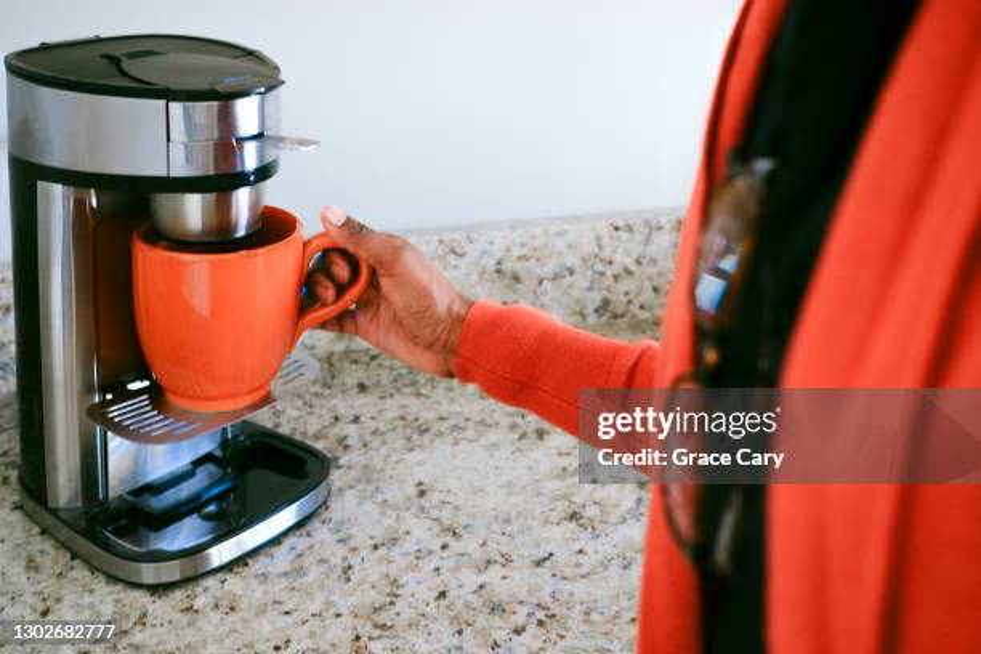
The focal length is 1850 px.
Could you tell me how far apart the coffee maker drip tray at x=197, y=508 and point x=879, y=148 really are?
(1) 54.9 cm
(2) 35.8 cm
Answer:
1
Estimate how far from the lens the coffee maker drip tray at x=197, y=508 is.
(1) 232.0 cm
(2) 110.4 cm
Answer:
2
What depth does the camera see the orange mug at?
(1) 98.8 cm
(2) 199.3 cm
Answer:
1
